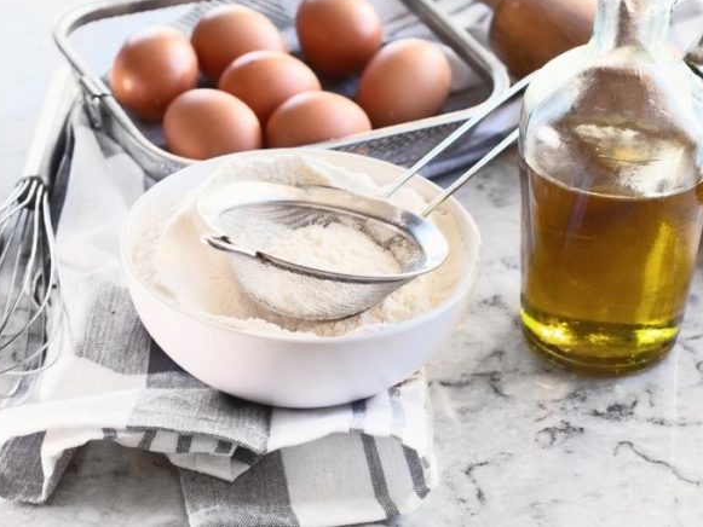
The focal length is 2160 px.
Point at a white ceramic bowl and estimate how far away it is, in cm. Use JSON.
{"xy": [293, 351], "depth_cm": 105.6}
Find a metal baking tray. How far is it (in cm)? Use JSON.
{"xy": [281, 4], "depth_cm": 147.5}
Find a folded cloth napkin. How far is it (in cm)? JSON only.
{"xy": [194, 412], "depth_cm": 108.2}
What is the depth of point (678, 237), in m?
1.126
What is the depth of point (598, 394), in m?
1.165
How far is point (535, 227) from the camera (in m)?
1.143
